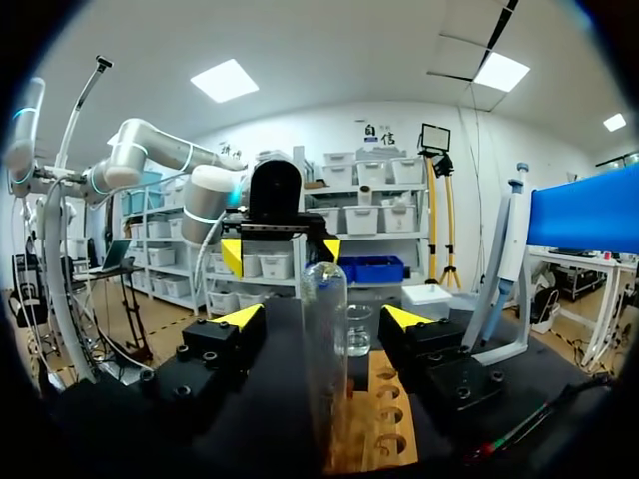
Query: depth of the spot at pixel (169, 191)
Roughly is fine. Say it as you would aloud.
Result: seven feet
Query: I need to know if the spot at pixel (203, 268) is closer than 3 feet to the camera. Return a boolean.
Result: false
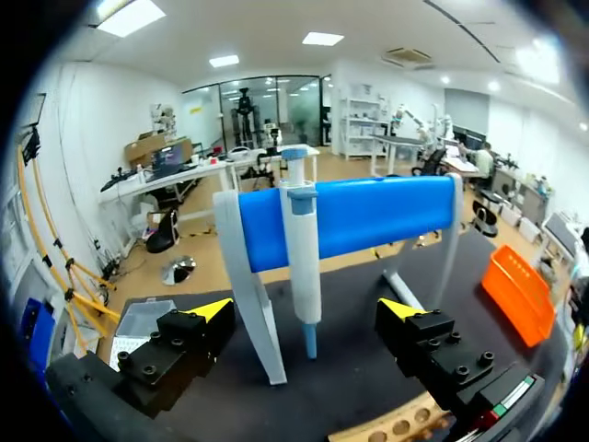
Query: depth of the spot at pixel (242, 326)
Roughly is fine. Say it as you would aloud.
Result: one foot
Query: I need to know if the pipette at (300, 242) is closer than 0.22 feet to the camera. Return a boolean.
Result: false
